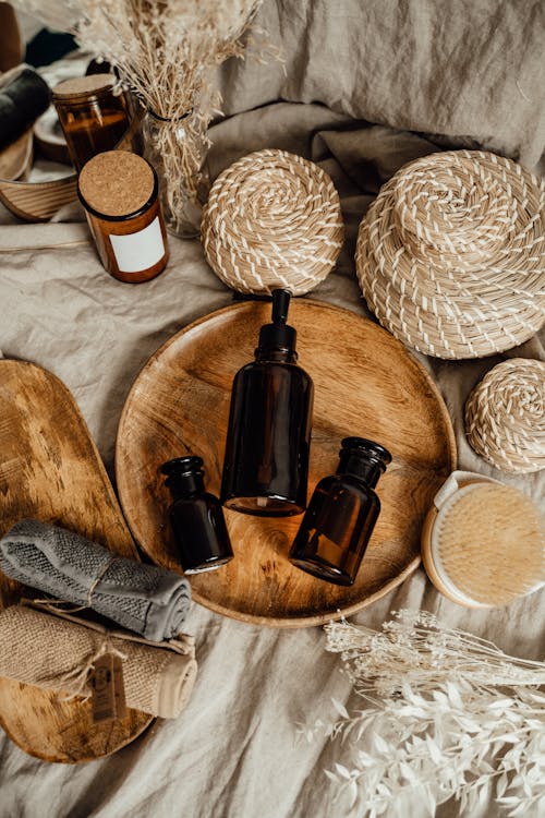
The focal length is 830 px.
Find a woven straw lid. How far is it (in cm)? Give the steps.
Pixel: (273, 224)
Edge pixels: (243, 291), (301, 157)
Apparent size = sqrt((301 - 243)^2 + (291 - 157)^2) = 146 px
True size ≈ 14.1 cm
Distance = focal length * true size / apparent size = 830 * 14.1 / 146 = 80.2 cm
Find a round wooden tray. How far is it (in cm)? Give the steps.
Pixel: (341, 410)
Edge pixels: (119, 446), (452, 459)
Apparent size = sqrt((452 - 119)^2 + (459 - 446)^2) = 333 px
True size ≈ 32.3 cm
Distance = focal length * true size / apparent size = 830 * 32.3 / 333 = 80.5 cm
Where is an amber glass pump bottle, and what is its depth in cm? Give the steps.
Pixel: (269, 425)
Edge pixels: (261, 515), (282, 290)
Apparent size = sqrt((282 - 261)^2 + (515 - 290)^2) = 226 px
True size ≈ 19.9 cm
Distance = focal length * true size / apparent size = 830 * 19.9 / 226 = 73.1 cm
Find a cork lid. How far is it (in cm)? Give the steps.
Pixel: (117, 183)
Edge pixels: (79, 185), (154, 180)
Apparent size = sqrt((154 - 79)^2 + (185 - 180)^2) = 75 px
True size ≈ 7.1 cm
Distance = focal length * true size / apparent size = 830 * 7.1 / 75 = 78.6 cm
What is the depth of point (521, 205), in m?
0.757
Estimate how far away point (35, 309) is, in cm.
86.1
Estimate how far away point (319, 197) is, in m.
0.810
